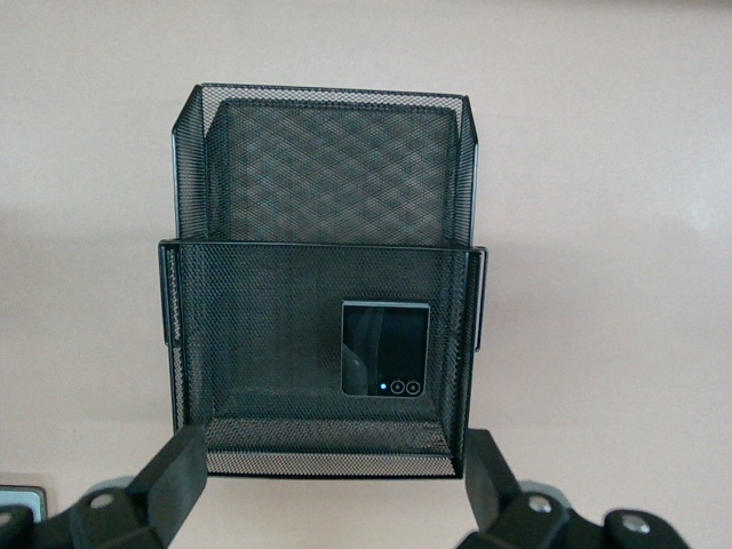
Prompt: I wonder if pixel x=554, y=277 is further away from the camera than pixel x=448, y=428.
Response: yes

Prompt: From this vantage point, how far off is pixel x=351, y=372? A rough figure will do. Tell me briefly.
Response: Maybe 38 centimeters.

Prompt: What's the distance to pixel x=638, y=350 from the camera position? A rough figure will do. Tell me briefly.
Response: I'd estimate 53 centimeters.

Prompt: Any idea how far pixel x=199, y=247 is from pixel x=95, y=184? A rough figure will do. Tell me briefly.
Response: It's about 20 centimeters.

